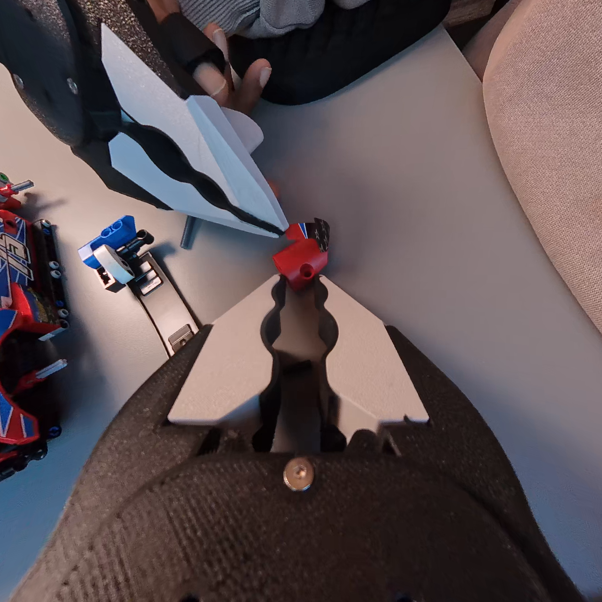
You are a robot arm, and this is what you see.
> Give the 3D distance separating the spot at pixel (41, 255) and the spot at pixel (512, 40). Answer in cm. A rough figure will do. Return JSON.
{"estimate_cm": 33}
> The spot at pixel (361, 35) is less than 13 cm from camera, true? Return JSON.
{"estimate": false}
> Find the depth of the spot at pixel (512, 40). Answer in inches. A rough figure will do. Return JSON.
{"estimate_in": 6}
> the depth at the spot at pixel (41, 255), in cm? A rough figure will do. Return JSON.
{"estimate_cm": 18}
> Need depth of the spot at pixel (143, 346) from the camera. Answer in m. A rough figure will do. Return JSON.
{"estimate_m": 0.16}
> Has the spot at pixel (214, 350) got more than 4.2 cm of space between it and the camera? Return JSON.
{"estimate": true}
